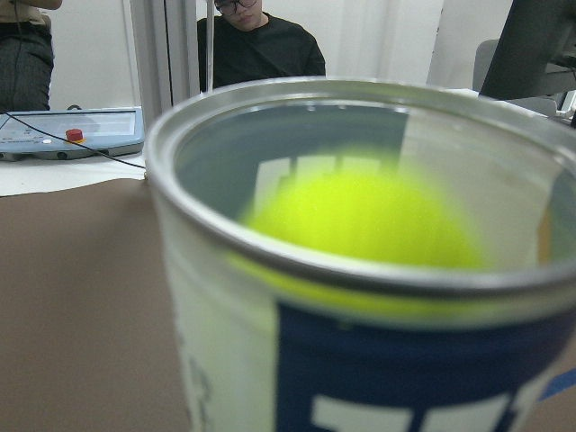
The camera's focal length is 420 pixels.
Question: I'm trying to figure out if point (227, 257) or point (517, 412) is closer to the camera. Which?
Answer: point (227, 257)

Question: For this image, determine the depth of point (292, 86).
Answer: 13.3 cm

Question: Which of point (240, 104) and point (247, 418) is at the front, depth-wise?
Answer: point (247, 418)

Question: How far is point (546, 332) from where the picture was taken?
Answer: 8.2 cm

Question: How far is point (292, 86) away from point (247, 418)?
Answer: 9.6 cm

